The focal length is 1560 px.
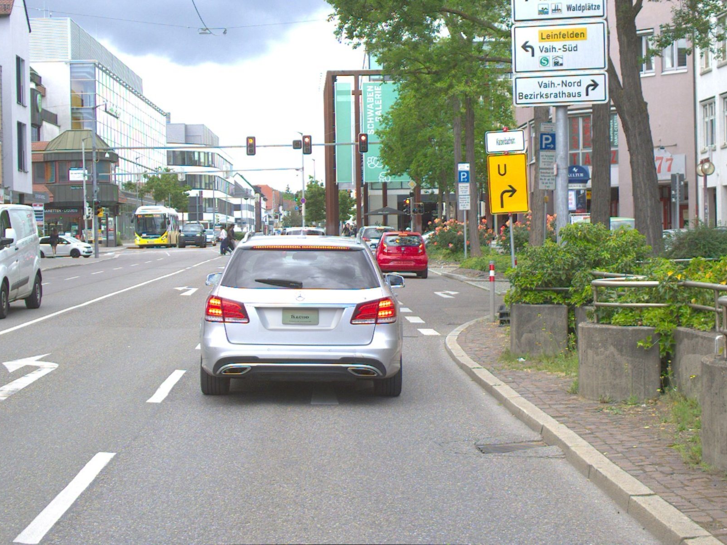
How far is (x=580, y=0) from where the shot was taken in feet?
80.9

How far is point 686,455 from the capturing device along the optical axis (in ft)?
32.1

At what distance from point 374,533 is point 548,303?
9658 millimetres

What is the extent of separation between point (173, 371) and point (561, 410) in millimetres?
5347

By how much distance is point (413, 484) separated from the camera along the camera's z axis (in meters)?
9.38

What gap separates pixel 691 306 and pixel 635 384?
30.7 inches

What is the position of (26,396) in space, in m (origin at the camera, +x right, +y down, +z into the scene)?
(-3.05, 1.11, 14.03)

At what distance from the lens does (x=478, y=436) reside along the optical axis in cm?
1168

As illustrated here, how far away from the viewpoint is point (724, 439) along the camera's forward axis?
903 cm

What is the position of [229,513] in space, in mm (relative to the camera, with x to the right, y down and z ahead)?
(-721, 1292, 8379)

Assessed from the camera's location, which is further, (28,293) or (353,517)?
(28,293)

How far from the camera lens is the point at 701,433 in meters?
10.8

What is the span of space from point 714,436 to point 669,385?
3452 millimetres

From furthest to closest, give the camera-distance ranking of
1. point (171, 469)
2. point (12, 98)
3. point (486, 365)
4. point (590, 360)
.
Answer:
point (12, 98) > point (486, 365) > point (590, 360) > point (171, 469)

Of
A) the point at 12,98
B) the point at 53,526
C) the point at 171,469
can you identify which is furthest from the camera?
the point at 12,98

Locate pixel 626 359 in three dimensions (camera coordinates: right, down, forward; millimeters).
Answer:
(2151, 707, 12777)

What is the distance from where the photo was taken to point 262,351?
13.0 meters

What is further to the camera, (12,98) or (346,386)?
(12,98)

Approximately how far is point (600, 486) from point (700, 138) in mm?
66876

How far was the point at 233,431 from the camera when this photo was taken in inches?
464

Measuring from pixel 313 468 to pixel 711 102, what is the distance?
62.4 metres

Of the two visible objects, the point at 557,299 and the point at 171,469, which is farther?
the point at 557,299

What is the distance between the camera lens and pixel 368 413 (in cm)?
1302
